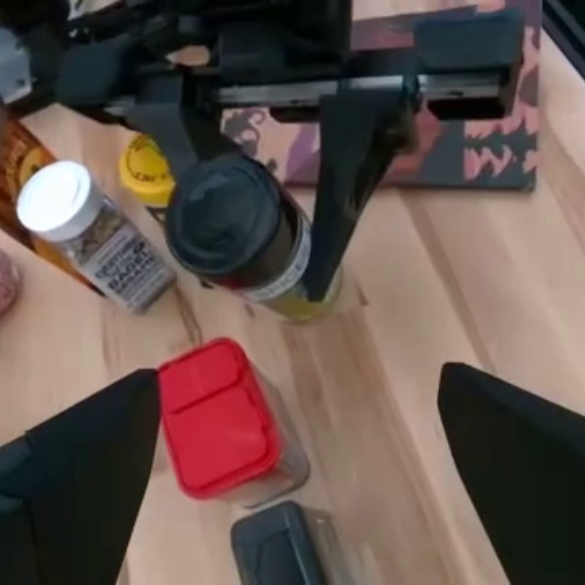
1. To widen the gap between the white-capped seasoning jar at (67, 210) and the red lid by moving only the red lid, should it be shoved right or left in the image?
right
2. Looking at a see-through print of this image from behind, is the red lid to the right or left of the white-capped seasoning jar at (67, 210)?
left
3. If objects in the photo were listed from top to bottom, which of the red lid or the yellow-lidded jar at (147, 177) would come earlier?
the yellow-lidded jar
